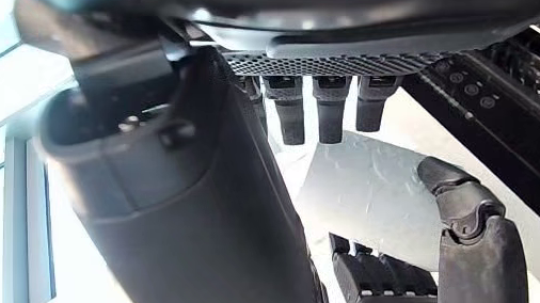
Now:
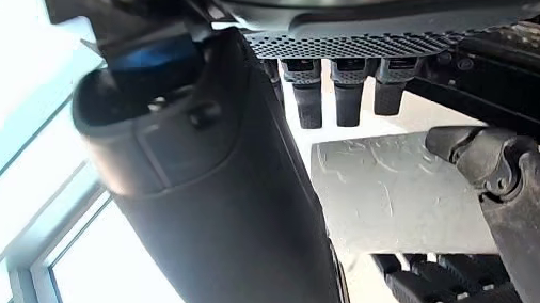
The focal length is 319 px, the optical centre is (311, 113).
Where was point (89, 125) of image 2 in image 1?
on the gripper
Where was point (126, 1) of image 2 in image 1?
on the gripper
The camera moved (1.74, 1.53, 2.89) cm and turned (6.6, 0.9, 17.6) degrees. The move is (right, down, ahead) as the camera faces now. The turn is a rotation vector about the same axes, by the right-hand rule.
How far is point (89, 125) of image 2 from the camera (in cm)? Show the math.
Same point in image 1: it moves with the camera, so can't triangulate
Depth by eye ≈ 5.3 cm
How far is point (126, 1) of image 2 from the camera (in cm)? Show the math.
Same point in image 1: it moves with the camera, so can't triangulate
Depth by eye ≈ 4.9 cm
